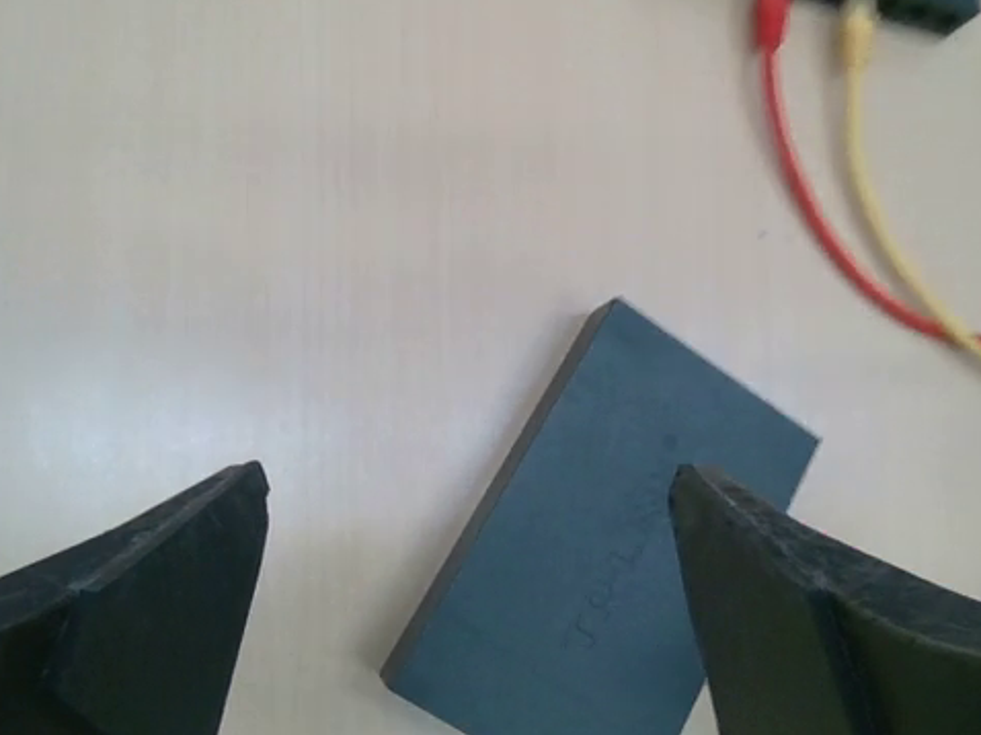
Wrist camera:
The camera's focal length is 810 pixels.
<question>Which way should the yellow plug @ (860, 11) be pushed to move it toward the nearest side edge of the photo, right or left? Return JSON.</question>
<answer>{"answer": "right"}</answer>
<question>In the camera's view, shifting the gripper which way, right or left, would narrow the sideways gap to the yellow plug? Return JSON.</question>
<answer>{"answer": "right"}</answer>
